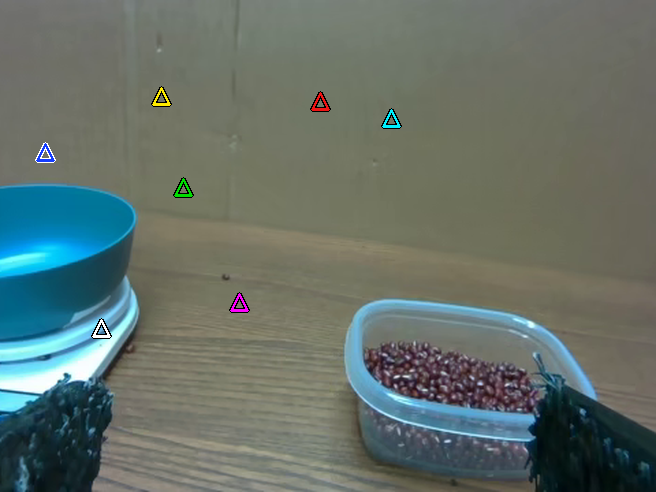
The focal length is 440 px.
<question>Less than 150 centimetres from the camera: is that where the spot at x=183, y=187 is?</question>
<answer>Yes.</answer>
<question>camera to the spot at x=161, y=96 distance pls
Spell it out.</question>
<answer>Fifty-eight centimetres.</answer>
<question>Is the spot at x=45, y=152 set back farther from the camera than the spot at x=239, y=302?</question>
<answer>Yes.</answer>
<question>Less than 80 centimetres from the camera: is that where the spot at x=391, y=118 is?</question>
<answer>Yes.</answer>
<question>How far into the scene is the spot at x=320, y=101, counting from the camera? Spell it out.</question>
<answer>Fifty-six centimetres.</answer>
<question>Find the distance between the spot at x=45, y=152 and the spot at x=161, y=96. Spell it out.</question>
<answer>Twenty centimetres.</answer>
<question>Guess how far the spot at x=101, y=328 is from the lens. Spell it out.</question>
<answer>Thirty-four centimetres.</answer>
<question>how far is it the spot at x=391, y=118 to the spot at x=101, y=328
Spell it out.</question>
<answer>Forty-one centimetres.</answer>
